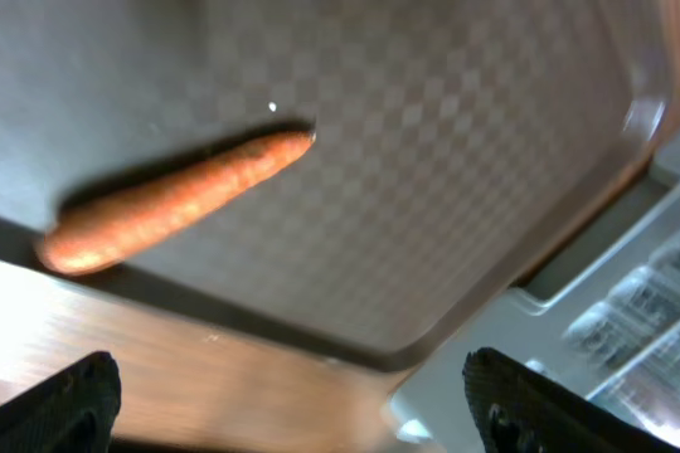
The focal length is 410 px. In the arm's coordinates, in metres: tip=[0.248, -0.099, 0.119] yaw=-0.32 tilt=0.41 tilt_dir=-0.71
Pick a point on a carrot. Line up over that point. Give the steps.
Carrot: at (130, 219)
Going straight down, the gripper lands at: (190, 161)
Gap right in the image ≈ -0.031 m
Gap up in the image ≈ -0.015 m
Image right, in the arm's axes = (cos(yaw), sin(yaw)) = (cos(-0.32), sin(-0.32)) = (0.949, -0.315)
Image up, in the arm's axes = (-sin(yaw), cos(yaw)) = (0.315, 0.949)
Move = gap right × image right + gap up × image up = -0.031 × (0.949, -0.315) + (-0.015) × (0.315, 0.949) = (-0.034, -0.004) m
Goal = tip + move = (0.248, -0.099) + (-0.034, -0.004) = (0.214, -0.103) m
Distance to move = √((-0.034)² + (-0.004)²) = 0.034 m
Lined up before the move (within 0.02 m)? 0.034 ≥ 0.02, so no
